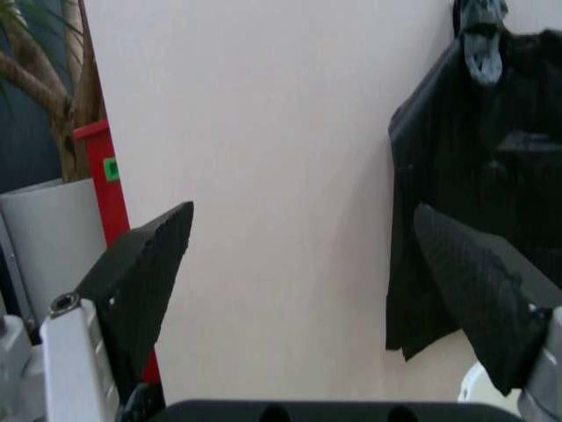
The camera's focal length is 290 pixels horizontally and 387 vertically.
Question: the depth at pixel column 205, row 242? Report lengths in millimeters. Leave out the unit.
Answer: 529

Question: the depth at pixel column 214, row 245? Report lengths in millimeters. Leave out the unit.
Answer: 528

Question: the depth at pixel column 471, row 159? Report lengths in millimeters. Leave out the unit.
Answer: 415

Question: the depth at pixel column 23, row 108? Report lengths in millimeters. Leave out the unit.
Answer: 893

